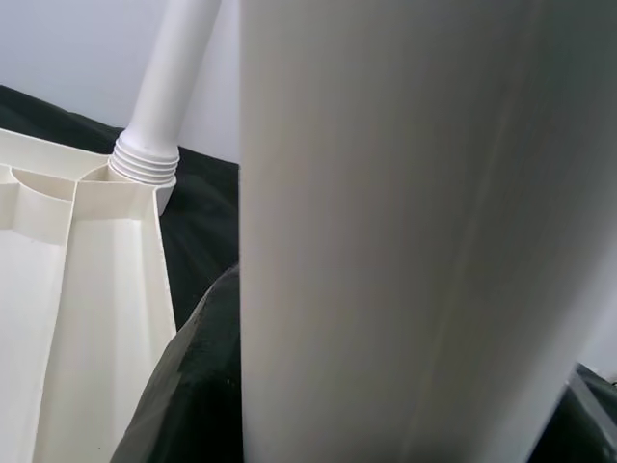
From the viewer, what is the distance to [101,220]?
14.02 inches

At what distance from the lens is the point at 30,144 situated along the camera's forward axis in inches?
13.71

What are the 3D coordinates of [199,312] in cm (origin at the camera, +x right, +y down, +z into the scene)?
(-2.0, 1.6, 7.1)

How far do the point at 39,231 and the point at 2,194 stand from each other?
36mm

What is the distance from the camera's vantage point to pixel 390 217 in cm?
5.0

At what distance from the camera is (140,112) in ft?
1.234

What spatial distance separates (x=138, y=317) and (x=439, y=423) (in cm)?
26.8

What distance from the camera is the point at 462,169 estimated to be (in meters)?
0.047

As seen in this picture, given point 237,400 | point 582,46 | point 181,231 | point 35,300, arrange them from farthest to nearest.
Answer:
point 181,231, point 35,300, point 237,400, point 582,46

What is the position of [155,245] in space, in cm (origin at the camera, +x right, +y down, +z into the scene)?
(-12.5, 1.6, 31.7)

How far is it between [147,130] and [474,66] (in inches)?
15.17

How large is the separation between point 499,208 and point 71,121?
1.680 ft

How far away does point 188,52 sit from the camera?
364 millimetres

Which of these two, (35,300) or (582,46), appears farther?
(35,300)

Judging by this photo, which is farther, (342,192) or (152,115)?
(152,115)

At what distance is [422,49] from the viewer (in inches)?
1.69

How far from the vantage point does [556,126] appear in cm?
4.5

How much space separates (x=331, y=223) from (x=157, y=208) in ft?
1.074

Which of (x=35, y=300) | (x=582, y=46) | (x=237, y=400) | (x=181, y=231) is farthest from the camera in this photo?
(x=181, y=231)

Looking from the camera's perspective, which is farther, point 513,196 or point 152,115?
point 152,115

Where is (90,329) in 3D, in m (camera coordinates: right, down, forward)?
(-0.147, 0.070, 0.260)

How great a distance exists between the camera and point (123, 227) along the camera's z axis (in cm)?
36.3

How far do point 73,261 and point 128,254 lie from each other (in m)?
0.045
